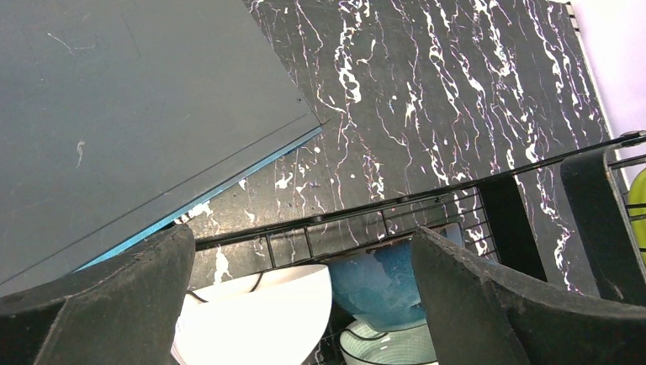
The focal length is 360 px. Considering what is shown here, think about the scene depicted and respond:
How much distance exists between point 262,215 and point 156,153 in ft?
0.370

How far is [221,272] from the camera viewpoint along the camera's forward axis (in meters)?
0.312

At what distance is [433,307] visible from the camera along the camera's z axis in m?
0.125

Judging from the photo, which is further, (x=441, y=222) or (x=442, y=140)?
(x=442, y=140)

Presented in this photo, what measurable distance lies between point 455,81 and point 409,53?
8.2 centimetres

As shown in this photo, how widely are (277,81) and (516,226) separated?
317 mm

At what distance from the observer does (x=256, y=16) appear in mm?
392

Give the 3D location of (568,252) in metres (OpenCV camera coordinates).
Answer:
(0.358, 0.103, 0.540)

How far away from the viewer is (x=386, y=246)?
9.88 inches

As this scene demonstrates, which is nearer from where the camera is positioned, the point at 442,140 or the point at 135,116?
the point at 135,116

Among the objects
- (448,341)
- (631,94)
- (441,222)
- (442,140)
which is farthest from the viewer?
(631,94)

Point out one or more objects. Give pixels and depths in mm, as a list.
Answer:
- dark blue bowl [378, 286]: 254 mm
- white bowl [256, 324]: 207 mm

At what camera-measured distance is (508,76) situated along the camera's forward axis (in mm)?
575

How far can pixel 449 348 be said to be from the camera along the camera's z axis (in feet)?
0.363

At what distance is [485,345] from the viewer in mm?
89

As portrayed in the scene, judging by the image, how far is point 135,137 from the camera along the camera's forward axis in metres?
0.265

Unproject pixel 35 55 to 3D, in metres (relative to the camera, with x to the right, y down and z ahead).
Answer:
(-0.203, -0.089, 0.246)

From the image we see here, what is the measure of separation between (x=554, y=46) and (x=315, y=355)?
667 mm
